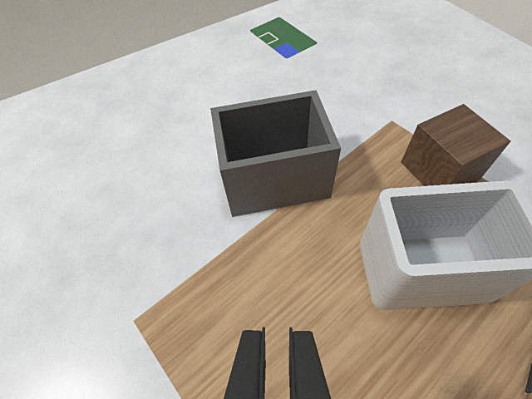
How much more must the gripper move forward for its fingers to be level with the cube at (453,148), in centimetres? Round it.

The cube at (453,148) is 20 cm ahead.

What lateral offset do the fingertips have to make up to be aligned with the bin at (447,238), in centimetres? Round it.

Best guess: 15 cm right.

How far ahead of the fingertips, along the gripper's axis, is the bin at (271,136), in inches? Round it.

10 in from the fingertips.

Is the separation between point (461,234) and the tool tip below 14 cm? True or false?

false

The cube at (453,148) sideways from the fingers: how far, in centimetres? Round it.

About 15 cm right.

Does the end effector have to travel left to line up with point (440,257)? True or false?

false

